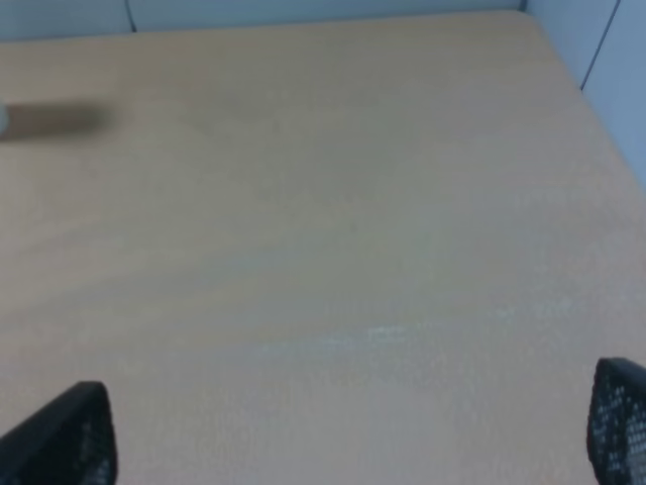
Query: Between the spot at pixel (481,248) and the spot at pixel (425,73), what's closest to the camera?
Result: the spot at pixel (481,248)
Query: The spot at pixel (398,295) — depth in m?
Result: 0.458 meters
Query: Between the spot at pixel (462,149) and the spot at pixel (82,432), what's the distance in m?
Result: 0.516 meters
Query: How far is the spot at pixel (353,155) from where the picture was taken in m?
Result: 0.559 meters
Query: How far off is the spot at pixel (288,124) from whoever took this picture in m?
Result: 0.585 meters
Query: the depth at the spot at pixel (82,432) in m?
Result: 0.095 meters
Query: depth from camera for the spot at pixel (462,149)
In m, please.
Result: 0.571 meters
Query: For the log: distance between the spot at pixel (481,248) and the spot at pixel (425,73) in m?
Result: 0.243 meters
